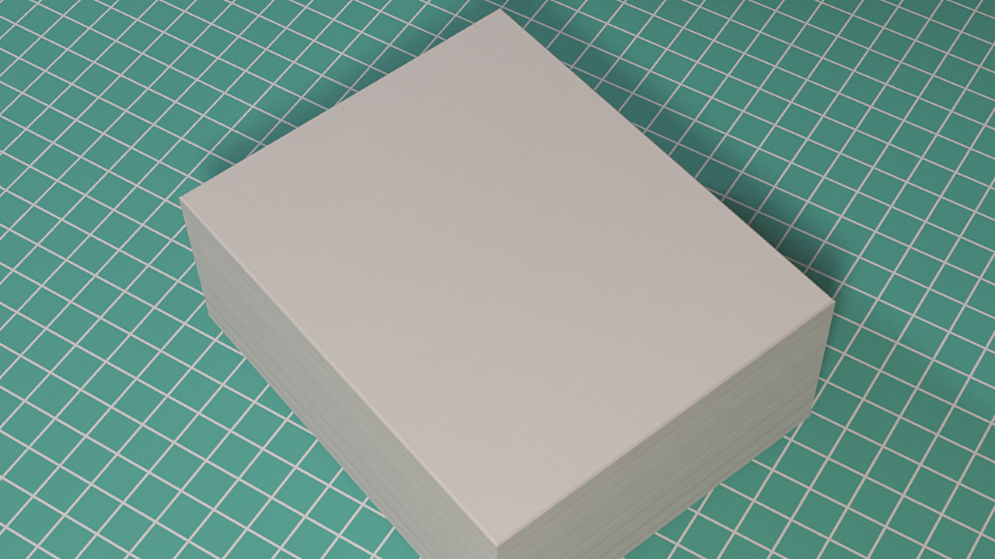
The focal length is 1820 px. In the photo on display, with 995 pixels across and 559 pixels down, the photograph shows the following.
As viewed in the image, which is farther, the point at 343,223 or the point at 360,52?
the point at 360,52

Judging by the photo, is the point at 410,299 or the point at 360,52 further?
the point at 360,52

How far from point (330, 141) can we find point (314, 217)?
0.03 metres

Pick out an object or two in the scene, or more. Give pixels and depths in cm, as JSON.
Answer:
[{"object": "box", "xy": [507, 305], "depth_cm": 55.3}]

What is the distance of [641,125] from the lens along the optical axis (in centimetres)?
68.4

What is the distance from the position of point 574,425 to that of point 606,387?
1.6cm

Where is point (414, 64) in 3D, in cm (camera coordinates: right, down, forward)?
(-2.8, -7.3, 61.3)

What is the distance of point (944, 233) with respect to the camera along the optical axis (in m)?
0.65

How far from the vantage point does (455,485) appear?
51.6 cm

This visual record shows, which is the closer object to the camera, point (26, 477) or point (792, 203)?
point (26, 477)

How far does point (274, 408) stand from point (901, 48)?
11.15 inches

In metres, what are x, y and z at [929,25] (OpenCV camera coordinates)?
(0.169, -0.100, 0.712)

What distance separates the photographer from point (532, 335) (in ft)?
1.79

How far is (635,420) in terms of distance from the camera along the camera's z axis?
527mm

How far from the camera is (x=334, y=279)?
56.0cm

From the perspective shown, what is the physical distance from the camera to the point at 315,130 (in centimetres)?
59.6

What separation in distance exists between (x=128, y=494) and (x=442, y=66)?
0.578ft

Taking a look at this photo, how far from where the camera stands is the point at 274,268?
563 millimetres
